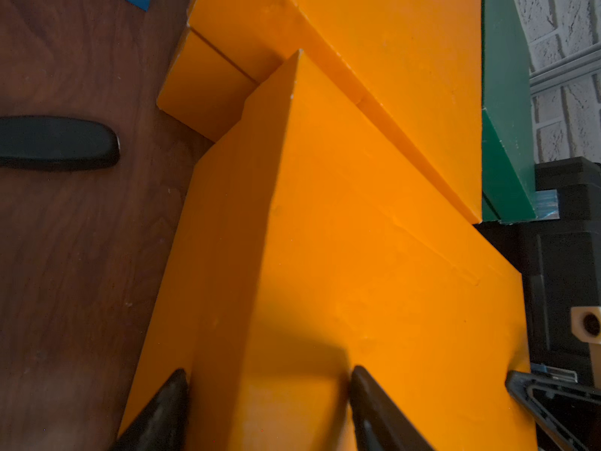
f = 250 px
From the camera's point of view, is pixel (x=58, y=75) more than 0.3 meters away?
No.

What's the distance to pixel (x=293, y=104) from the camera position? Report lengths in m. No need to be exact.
Around 0.09 meters.

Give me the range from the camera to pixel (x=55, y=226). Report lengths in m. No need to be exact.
Around 0.12 meters.

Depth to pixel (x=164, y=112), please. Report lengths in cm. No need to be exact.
Around 17 centimeters.

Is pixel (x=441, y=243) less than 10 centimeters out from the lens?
No.

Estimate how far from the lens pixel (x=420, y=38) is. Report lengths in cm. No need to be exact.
Around 17 centimeters.

